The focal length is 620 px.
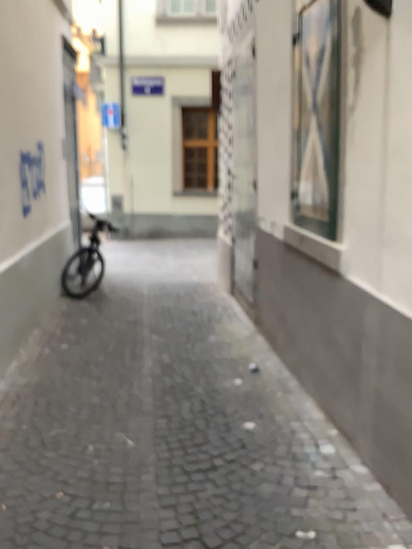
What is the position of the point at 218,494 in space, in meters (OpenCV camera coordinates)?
(0.06, 1.02, 2.82)

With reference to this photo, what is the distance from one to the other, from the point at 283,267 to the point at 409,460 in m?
2.29

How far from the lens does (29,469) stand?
301cm

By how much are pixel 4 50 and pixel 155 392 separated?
287cm

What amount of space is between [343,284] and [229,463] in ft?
3.79

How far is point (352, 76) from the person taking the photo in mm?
3173

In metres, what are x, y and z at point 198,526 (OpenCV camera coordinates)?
(-0.03, 1.06, 2.57)

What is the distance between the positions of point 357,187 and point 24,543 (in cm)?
226

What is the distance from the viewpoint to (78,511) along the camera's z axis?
2.66 metres

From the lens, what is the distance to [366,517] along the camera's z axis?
8.43 feet

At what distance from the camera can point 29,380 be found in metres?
4.24

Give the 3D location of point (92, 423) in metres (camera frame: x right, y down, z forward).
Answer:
(-0.67, 0.88, 3.62)

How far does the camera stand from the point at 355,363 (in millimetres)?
3216

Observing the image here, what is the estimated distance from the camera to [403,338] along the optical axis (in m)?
2.62

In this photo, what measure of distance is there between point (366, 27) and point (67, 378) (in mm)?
2923

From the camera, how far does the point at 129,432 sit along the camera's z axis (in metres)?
3.53

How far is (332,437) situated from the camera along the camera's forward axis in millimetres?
3377
